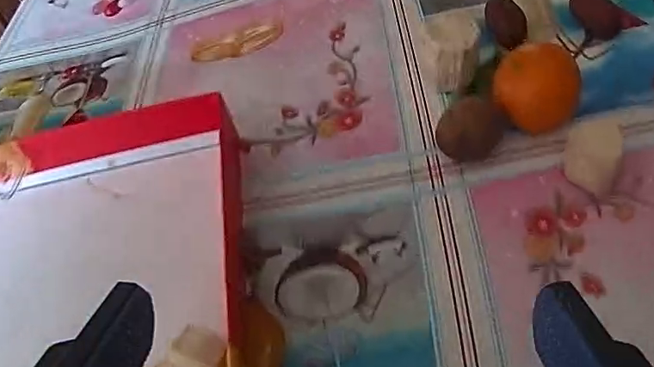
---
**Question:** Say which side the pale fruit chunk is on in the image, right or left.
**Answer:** left

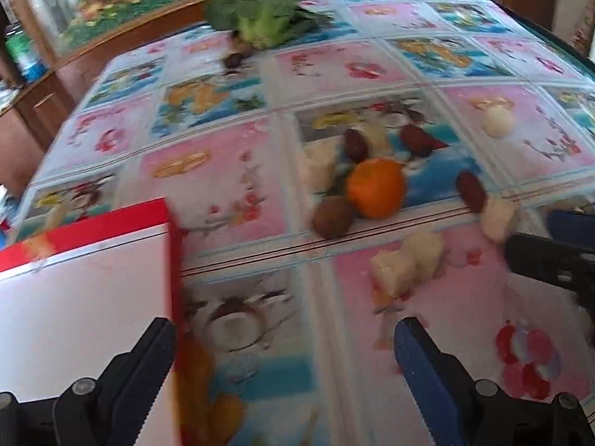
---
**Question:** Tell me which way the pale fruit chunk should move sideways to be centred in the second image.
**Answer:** left

